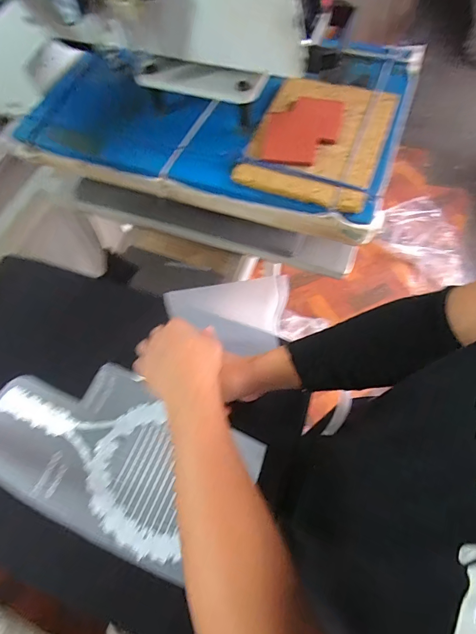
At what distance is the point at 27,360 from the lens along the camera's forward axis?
0.544 metres

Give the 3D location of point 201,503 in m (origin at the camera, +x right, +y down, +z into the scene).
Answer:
(-0.030, 0.153, 0.289)

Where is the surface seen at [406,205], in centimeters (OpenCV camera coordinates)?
(89.6, -59.2, 187.0)

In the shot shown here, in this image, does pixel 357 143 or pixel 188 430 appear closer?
pixel 188 430

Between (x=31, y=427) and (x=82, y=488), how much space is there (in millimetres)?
121

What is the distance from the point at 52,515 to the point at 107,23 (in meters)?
0.647

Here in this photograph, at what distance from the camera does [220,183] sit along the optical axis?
1.724ft

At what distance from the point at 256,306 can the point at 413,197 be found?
1.700 metres

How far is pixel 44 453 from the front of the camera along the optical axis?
1.615 feet

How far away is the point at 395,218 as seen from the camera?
1.811 metres

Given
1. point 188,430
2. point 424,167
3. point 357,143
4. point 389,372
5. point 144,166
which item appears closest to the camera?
point 188,430

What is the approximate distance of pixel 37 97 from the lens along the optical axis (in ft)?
2.255

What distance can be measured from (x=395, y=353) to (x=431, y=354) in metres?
0.035

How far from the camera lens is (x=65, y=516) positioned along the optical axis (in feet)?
1.494

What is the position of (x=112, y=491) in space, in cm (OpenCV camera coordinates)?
(-16.6, 23.0, 46.5)

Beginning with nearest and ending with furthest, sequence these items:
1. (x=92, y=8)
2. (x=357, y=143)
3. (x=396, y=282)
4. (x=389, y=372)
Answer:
(x=389, y=372) < (x=92, y=8) < (x=357, y=143) < (x=396, y=282)

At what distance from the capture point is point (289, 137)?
0.523 metres

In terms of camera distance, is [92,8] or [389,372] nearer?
[389,372]

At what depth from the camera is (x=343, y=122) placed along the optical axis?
0.558 meters

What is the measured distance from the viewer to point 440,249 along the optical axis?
173.1 cm

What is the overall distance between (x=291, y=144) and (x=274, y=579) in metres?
0.520

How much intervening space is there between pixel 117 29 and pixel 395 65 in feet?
1.564

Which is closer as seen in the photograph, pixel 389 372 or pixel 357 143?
pixel 389 372
